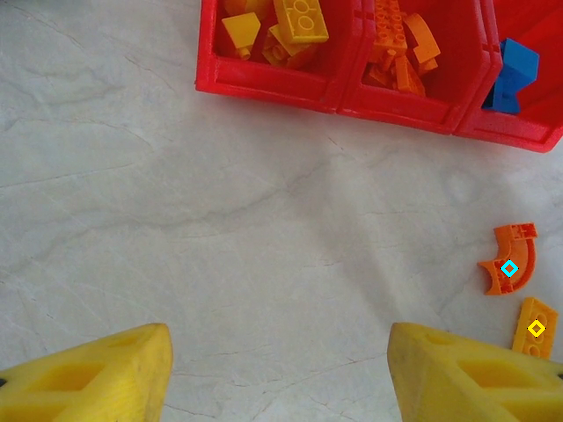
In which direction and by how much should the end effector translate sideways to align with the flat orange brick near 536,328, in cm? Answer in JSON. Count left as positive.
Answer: {"left_cm": -24.5}
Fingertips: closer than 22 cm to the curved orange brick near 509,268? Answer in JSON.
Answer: {"result": false}
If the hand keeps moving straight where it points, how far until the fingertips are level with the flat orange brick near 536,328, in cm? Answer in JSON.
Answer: {"result_cm": 17.4}
